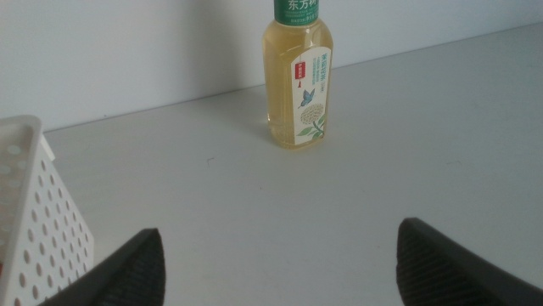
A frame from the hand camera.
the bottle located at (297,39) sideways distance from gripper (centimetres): right: 2.0
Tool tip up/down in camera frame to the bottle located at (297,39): up
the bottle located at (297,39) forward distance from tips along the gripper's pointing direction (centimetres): 25.9
